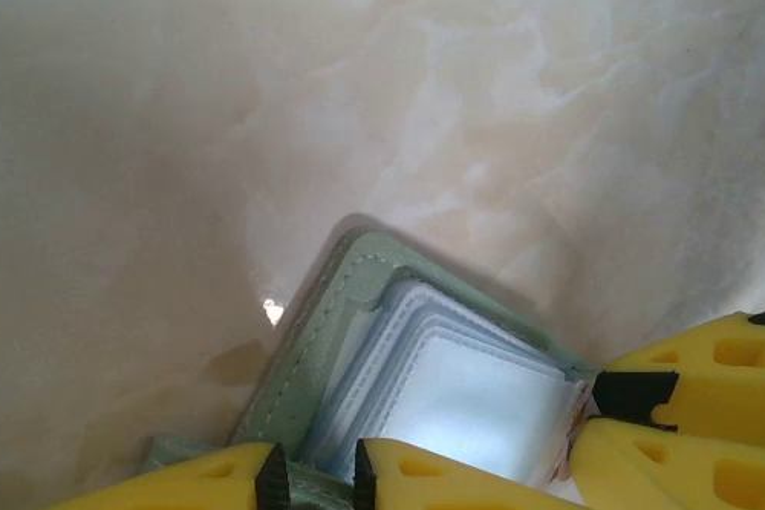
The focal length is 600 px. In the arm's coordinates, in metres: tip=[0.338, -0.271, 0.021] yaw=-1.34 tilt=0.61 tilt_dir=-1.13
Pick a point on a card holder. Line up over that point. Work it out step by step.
Card holder: at (343, 317)
Spot straight below the gripper: (311, 462)
Error right in the picture ≈ 0.008 m
Error up in the picture ≈ 0.021 m
Picture right, in the arm's axes = (cos(yaw), sin(yaw)) = (cos(-1.34), sin(-1.34)) = (0.229, -0.973)
Picture up, in the arm's axes = (-sin(yaw), cos(yaw)) = (0.973, 0.229)
Move = error right × picture right + error up × picture up = 0.008 × (0.229, -0.973) + 0.021 × (0.973, 0.229) = (0.022, -0.003) m
New position = tip + move = (0.338, -0.271) + (0.022, -0.003) = (0.360, -0.274) m
Length of the move = √(0.022² + (-0.003)²) = 0.022 m
Lined up before moving (within 0.02 m)? 0.022 ≥ 0.02, so no
